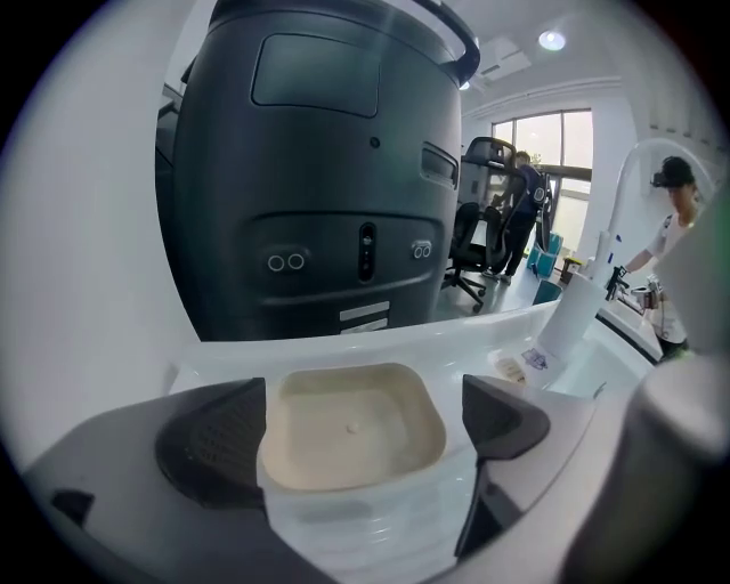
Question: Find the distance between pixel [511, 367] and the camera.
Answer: 0.152 m

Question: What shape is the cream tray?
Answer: It is roughly square with rounded corners.

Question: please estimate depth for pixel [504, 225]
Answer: 0.911 m

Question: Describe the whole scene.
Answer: A gripper with two dark-tipped jaws is positioned around a cream-coloured tray on a glossy white surface. A large dark grey machine with round sensor-like details stands just beyond it. In the background there are office chairs, a bright window and two people, one of them wearing a black cap.

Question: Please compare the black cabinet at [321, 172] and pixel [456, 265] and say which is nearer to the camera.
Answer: the black cabinet at [321, 172]

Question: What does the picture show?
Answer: A fisheye view shows a gripper around a cream tray, with a large dark machine and two people in a bright room beyond.

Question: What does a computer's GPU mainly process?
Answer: Graphics and images

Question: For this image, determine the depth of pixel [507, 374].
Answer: 0.146 m

